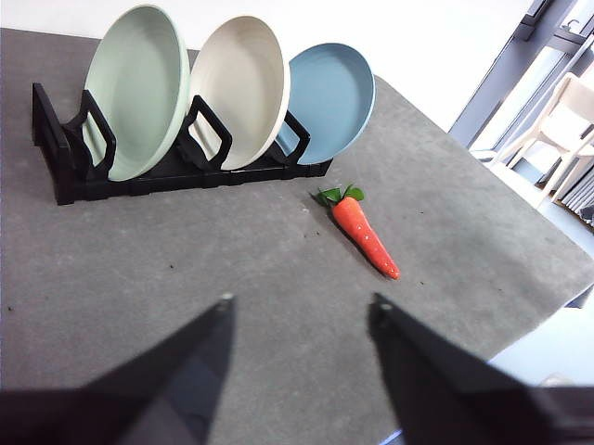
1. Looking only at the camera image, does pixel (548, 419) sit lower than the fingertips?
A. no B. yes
B.
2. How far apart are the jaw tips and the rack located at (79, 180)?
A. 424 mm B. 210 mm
A.
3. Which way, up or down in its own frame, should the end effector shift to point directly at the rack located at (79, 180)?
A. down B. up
A.
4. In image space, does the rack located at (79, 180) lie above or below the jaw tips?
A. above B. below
A.
